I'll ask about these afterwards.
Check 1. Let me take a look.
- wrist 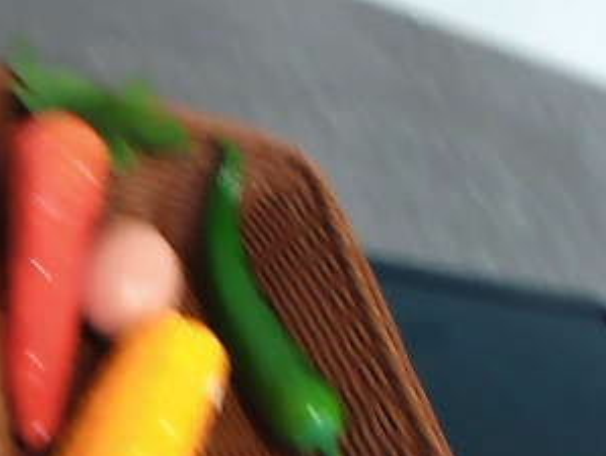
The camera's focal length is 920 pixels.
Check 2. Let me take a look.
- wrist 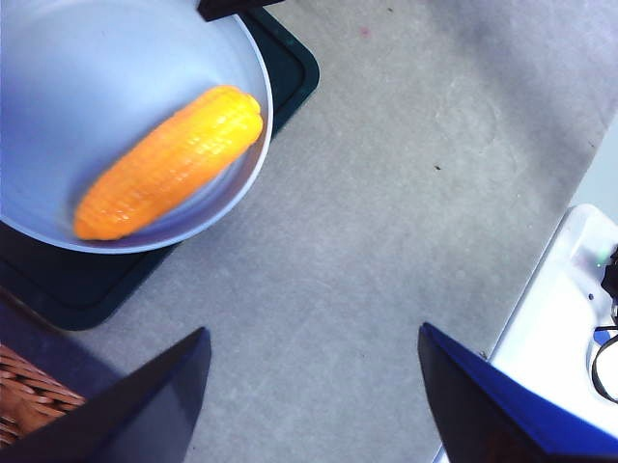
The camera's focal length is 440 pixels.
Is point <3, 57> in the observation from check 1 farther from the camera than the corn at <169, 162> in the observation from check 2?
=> Yes
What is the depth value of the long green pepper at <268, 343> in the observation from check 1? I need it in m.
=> Around 0.398 m
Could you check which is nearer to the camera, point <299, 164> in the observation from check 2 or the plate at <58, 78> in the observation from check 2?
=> The plate at <58, 78> in the observation from check 2
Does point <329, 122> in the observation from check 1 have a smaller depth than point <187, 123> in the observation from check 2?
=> No
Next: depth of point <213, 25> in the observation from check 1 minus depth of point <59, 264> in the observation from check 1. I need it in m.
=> Around 0.313 m
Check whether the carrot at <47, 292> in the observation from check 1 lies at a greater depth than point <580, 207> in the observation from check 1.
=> No
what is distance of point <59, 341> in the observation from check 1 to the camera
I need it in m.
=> Around 0.343 m
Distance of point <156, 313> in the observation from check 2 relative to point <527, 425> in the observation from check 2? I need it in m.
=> Around 0.261 m
